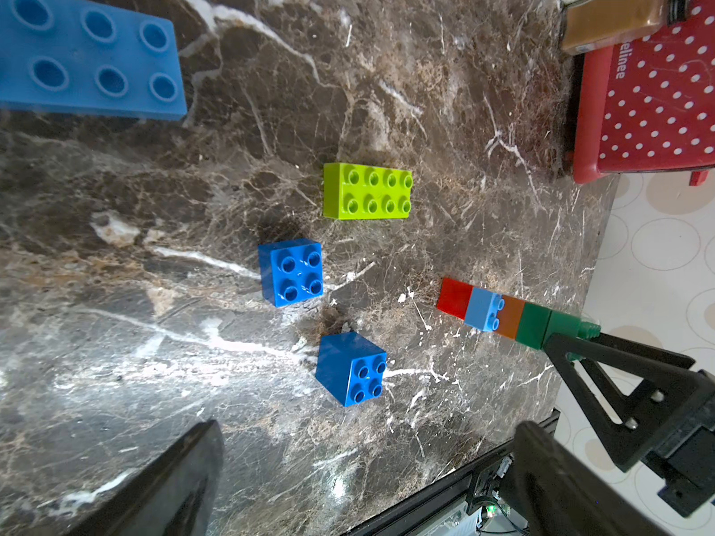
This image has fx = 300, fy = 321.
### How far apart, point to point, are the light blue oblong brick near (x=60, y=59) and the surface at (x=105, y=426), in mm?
148 mm.

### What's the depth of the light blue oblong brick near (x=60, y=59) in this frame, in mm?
102 mm.

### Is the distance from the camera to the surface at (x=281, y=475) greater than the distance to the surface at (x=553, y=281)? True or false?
False.

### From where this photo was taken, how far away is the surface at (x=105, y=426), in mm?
150 mm.

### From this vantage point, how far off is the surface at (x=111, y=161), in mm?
131 mm.

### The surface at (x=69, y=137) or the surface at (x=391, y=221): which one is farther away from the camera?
The surface at (x=391, y=221).

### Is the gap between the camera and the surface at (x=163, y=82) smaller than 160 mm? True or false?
True.

